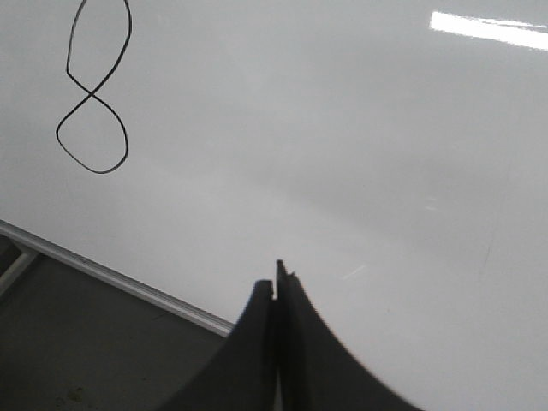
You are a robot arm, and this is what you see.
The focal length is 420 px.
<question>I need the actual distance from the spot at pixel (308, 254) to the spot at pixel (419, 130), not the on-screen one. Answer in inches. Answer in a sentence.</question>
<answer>The 3D distance between the spot at pixel (308, 254) and the spot at pixel (419, 130) comes to 5.2 inches.</answer>
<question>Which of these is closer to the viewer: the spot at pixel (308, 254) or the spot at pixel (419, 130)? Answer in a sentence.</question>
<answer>Between the spot at pixel (419, 130) and the spot at pixel (308, 254), the nearer to the camera turns out to be the spot at pixel (419, 130).</answer>
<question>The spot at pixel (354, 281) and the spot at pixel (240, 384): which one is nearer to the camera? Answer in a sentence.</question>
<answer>From the camera's viewpoint, the closer of the spot at pixel (354, 281) and the spot at pixel (240, 384) is the spot at pixel (240, 384).</answer>
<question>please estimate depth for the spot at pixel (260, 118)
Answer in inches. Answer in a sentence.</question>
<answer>The estimated depth of the spot at pixel (260, 118) from the camera is 12.8 inches.</answer>
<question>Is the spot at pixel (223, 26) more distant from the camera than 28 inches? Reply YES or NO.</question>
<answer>NO.</answer>
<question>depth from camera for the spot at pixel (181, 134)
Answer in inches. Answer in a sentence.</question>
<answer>The range from the camera to the spot at pixel (181, 134) is 14.2 inches.</answer>
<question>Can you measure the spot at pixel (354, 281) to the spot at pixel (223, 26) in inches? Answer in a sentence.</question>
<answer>The Euclidean distance from the spot at pixel (354, 281) to the spot at pixel (223, 26) measures 8.7 inches.</answer>
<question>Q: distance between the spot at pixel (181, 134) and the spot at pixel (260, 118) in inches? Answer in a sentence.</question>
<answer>The spot at pixel (260, 118) lies at a distance from the spot at pixel (181, 134) of about 3.0 inches.</answer>
